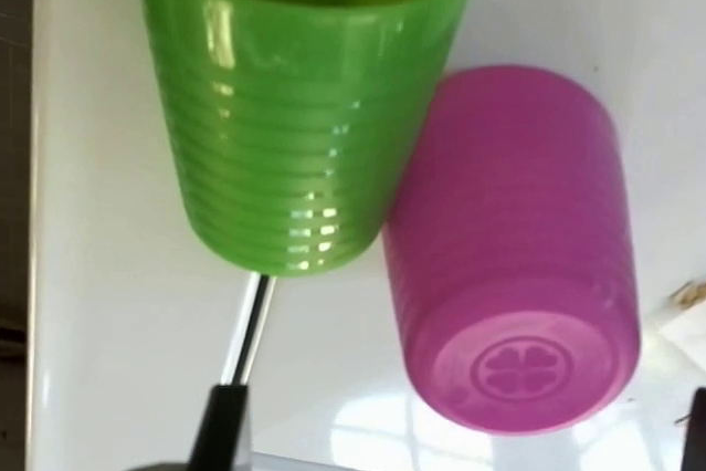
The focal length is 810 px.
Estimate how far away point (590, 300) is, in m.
0.19
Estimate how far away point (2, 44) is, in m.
1.24
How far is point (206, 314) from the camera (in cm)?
31.3
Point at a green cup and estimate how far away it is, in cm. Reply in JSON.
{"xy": [307, 125], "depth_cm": 17.1}
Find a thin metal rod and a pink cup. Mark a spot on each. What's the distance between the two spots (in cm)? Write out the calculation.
Thin metal rod: at (251, 330), depth ≈ 31.9 cm
Pink cup: at (512, 224), depth ≈ 19.6 cm
Offset across the image ≈ 7.7 cm
Depth offset = 31.9 - 19.6 = 12.3 cm
Total distance = √(offset across the image² + depth offset²) = √(7.7² + 12.3²) = 14.5 cm
